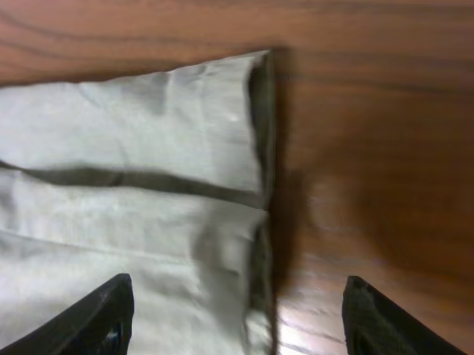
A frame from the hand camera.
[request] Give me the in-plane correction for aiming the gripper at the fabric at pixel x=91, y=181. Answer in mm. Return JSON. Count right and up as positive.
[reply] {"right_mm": -76, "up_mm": 1}
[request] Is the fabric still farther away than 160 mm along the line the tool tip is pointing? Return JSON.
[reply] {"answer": false}
